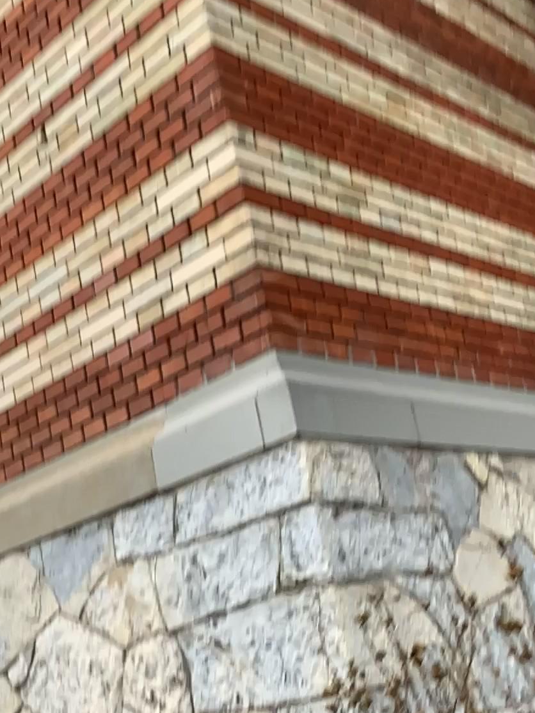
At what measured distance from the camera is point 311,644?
2.81 metres

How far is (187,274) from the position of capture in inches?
134

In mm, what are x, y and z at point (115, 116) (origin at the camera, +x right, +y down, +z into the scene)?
(-542, -850, 3702)

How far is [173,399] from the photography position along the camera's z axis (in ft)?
11.1

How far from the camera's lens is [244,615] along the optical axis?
2946 millimetres

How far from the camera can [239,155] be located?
11.1 ft

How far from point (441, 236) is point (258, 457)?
61.5 inches

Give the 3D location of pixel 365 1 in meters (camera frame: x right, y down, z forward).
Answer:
(0.40, -1.46, 4.39)

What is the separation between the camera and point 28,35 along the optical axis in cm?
415

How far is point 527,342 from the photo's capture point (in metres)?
4.37

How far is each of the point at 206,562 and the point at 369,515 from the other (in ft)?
1.70

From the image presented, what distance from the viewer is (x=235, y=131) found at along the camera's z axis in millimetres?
3424

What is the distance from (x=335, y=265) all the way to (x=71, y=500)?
1221mm

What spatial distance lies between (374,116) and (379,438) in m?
1.51

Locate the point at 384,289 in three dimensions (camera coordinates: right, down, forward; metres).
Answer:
(0.41, -0.24, 3.70)

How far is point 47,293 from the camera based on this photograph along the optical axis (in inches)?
154
